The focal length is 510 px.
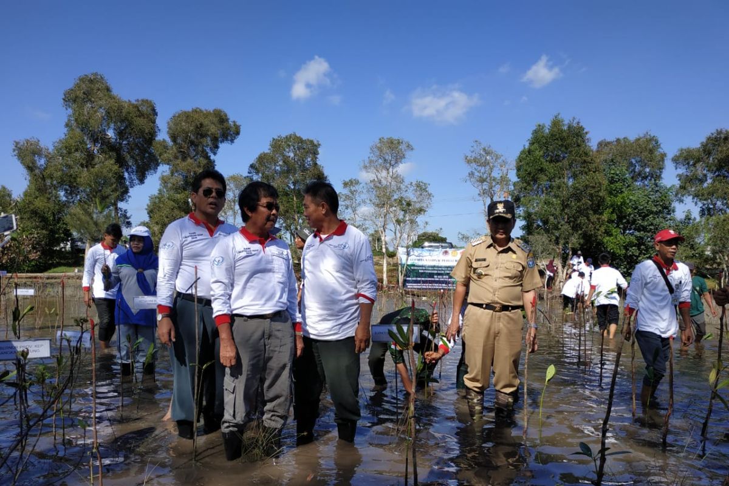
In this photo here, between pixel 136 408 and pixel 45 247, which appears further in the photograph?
pixel 45 247

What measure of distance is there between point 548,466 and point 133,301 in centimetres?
439

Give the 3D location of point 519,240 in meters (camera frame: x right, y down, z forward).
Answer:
(1.53, -0.02, 4.99)

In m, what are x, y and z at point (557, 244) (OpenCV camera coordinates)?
(10.98, 0.09, 28.78)

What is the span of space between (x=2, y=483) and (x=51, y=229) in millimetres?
39045

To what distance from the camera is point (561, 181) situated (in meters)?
29.0

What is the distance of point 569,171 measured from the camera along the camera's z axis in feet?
102

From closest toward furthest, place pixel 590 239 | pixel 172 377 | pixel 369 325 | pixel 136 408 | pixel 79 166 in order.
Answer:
pixel 369 325 → pixel 136 408 → pixel 172 377 → pixel 590 239 → pixel 79 166

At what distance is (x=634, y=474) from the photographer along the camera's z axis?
3.61m

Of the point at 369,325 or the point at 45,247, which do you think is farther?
the point at 45,247

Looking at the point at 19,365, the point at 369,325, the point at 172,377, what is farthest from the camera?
the point at 172,377

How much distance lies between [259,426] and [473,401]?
6.42ft

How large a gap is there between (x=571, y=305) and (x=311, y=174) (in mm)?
27614

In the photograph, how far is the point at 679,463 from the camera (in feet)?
12.5

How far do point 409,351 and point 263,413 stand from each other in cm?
135

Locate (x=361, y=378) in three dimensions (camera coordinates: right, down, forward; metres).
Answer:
(-0.05, 1.84, 6.88)

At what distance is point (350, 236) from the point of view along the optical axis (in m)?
3.88

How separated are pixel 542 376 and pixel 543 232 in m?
23.8

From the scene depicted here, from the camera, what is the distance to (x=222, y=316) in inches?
137

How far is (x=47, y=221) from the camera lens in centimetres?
3612

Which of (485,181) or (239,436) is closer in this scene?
(239,436)

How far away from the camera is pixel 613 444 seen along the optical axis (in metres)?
4.25

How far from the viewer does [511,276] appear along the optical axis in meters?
4.55
